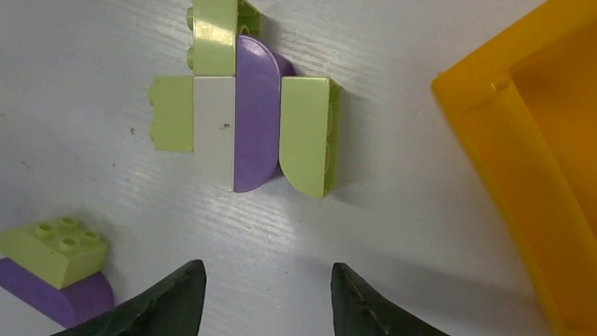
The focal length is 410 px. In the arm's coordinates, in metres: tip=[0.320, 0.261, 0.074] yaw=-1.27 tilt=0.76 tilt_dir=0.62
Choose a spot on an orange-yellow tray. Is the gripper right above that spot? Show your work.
Orange-yellow tray: pixel (525, 149)
Spot straight below the gripper: (304, 240)
Gap right in the picture ≈ 0.084 m
Gap up in the picture ≈ 0.043 m
Picture right, in the arm's axes = (cos(yaw), sin(yaw)) = (cos(-1.27), sin(-1.27)) = (0.296, -0.955)
Picture up, in the arm's axes = (-sin(yaw), cos(yaw)) = (0.955, 0.296)
Move = gap right × picture right + gap up × picture up = 0.084 × (0.296, -0.955) + 0.043 × (0.955, 0.296) = (0.066, -0.067) m
New position = tip + move = (0.320, 0.261) + (0.066, -0.067) = (0.386, 0.194) m
Length of the move = √(0.066² + (-0.067)²) = 0.094 m
Lined up (within 0.02 m)? 0.094 ≥ 0.02, so no
